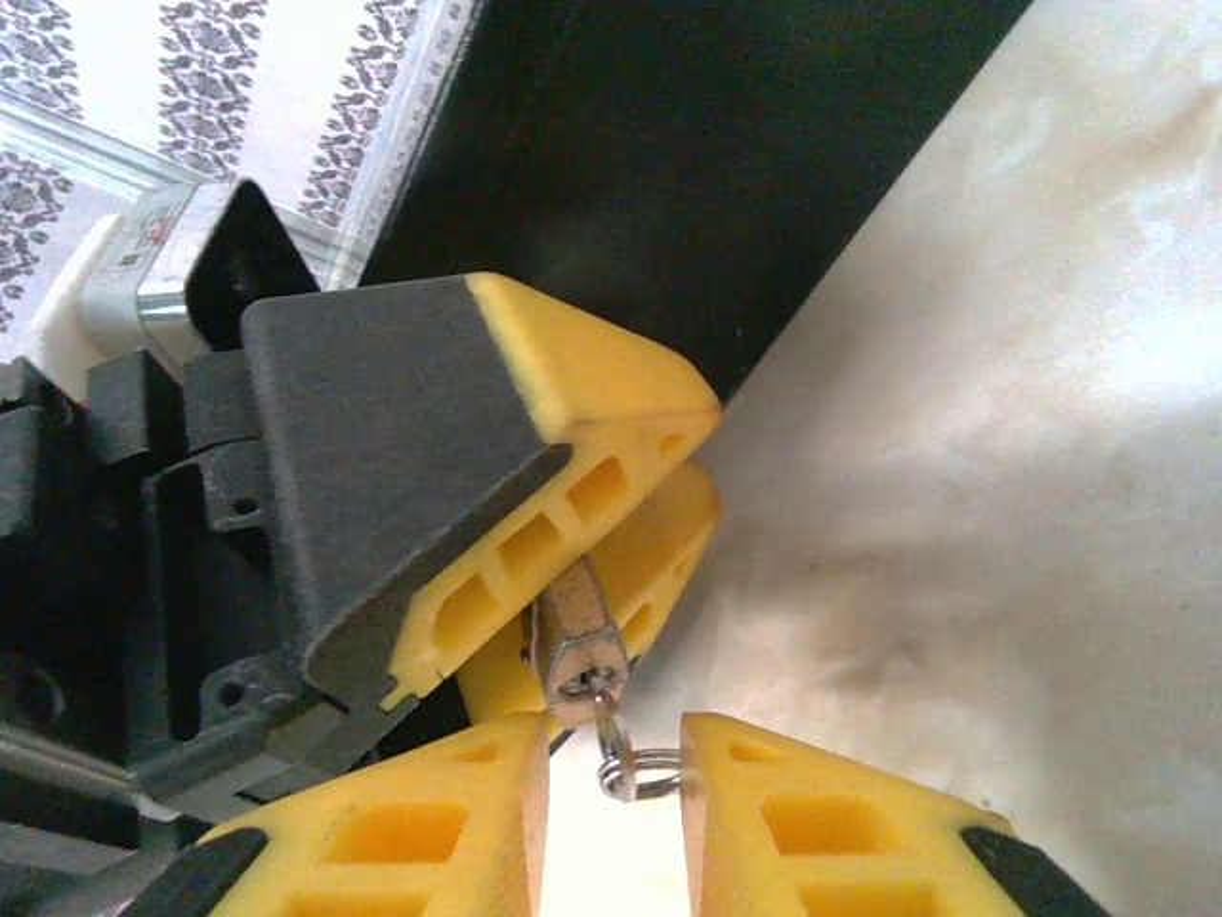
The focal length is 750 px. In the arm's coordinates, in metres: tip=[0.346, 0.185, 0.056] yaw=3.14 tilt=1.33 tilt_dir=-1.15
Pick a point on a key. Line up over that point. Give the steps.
Key: at (575, 639)
Going straight down, the gripper lands at: (616, 750)
Offset right in the image: about -0.003 m
Offset up in the image: about 0.015 m
Image right, in the arm's axes = (cos(yaw), sin(yaw)) = (cos(3.14), sin(3.14)) = (-1.000, 0.002)
Image up, in the arm's axes = (-sin(yaw), cos(yaw)) = (-0.002, -1.000)
Move = offset right * image right + offset up * image up = -0.003 * (-1.000, 0.002) + 0.015 * (-0.002, -1.000) = (0.003, -0.015) m
Target = tip + move = (0.346, 0.185) + (0.003, -0.015) = (0.349, 0.170) m
Length of the move = sqrt(0.003^2 + (-0.015)^2) = 0.015 m
Lined up already (within 0.02 m)? 0.015 < 0.02, so yes
